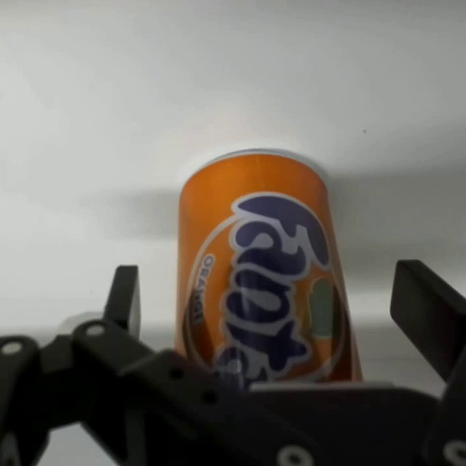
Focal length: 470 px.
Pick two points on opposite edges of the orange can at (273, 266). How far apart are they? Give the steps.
Physical size ≈ 5.1 cm
Edge pixels: (178, 274), (339, 262)
Size in pixels = √((339 - 178)² + (274 - 262)²) = 161 px
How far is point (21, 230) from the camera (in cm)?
21.7
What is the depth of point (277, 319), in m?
0.128
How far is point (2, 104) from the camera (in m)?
0.154
